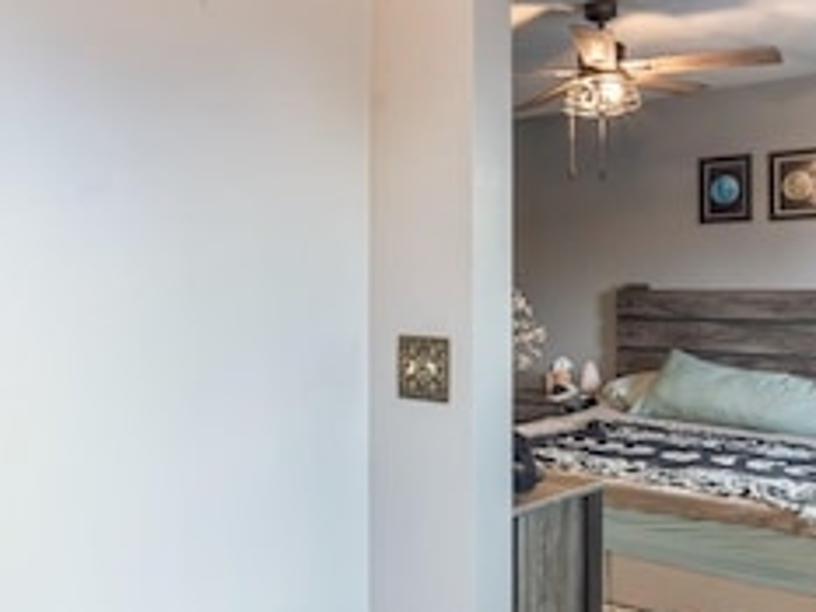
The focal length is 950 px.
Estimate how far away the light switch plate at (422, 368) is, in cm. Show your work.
Opposite edges: (422, 335), (422, 402)
True size ≈ 11.8 cm
Apparent size = 402 - 335 = 67 px
Depth = focal length · true size / apparent size = 950 · 11.8 / 67 = 167.3 cm
